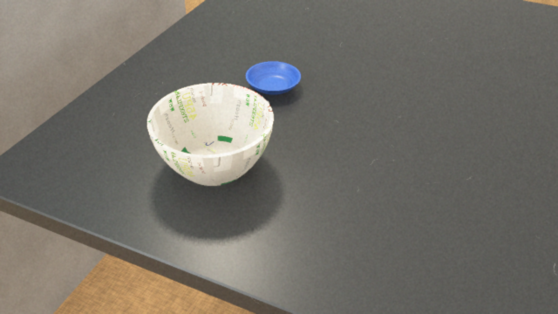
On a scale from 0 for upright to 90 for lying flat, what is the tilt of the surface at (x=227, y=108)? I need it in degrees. 21
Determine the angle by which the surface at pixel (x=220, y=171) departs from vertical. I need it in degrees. 19
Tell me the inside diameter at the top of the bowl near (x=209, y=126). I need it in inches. 5.6
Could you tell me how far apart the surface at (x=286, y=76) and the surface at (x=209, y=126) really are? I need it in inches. 7.2
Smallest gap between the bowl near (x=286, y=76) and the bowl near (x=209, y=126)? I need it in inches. 3.4
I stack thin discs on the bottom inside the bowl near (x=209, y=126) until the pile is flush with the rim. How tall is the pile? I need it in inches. 2.7
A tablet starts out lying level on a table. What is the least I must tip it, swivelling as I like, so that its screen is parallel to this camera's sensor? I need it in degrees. 50
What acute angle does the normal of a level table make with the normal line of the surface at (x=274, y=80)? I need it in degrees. 1
